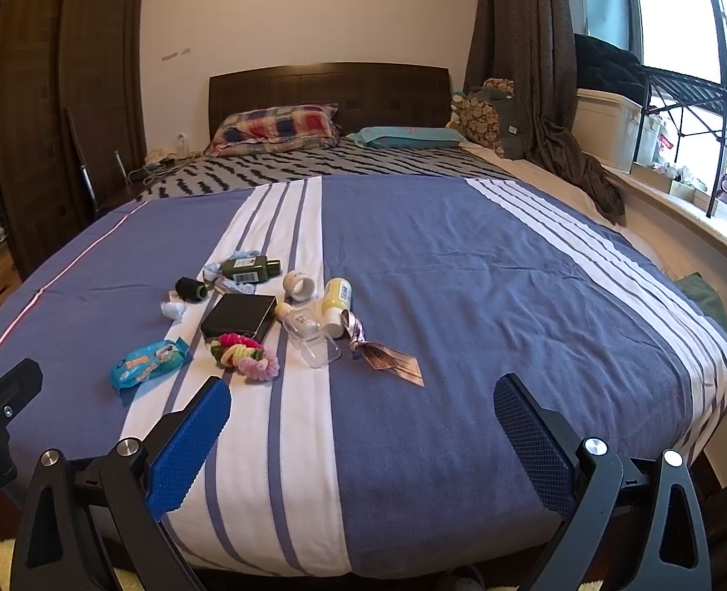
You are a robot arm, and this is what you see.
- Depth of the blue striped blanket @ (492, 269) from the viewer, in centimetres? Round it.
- Maybe 47 centimetres.
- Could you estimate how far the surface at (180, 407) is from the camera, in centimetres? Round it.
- Close to 25 centimetres.
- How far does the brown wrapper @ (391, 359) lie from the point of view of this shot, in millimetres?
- Around 285 millimetres.
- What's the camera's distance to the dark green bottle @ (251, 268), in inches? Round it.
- 17 inches or so.
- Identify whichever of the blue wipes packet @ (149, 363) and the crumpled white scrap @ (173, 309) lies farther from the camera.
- The crumpled white scrap lies farther out.
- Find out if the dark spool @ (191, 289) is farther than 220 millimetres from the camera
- yes
